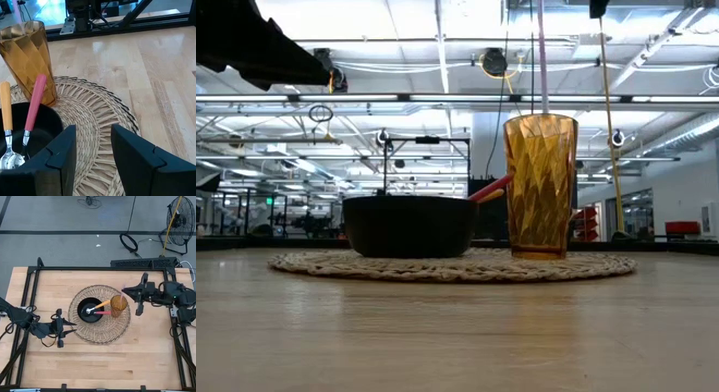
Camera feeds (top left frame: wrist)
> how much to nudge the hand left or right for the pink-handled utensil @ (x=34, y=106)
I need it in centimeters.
7.8 centimeters left.
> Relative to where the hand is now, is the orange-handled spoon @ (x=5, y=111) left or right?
Left.
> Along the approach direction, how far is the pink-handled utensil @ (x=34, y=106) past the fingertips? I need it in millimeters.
~167 millimeters.
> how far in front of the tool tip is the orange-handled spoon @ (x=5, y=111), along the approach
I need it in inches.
~6.6 inches.
